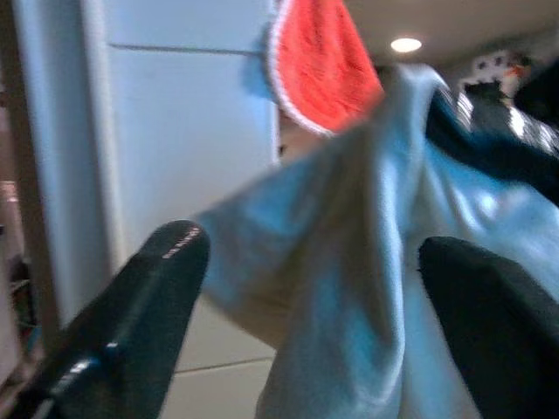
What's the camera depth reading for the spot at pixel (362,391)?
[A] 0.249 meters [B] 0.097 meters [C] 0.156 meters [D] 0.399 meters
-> [B] 0.097 meters
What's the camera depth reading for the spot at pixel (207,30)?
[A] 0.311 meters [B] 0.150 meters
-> [A] 0.311 meters
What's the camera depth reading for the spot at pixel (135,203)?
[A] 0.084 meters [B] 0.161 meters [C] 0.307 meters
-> [C] 0.307 meters
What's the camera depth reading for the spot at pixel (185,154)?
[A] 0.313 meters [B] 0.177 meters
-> [A] 0.313 meters
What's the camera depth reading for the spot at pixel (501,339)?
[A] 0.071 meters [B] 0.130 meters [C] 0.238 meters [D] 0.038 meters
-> [A] 0.071 meters
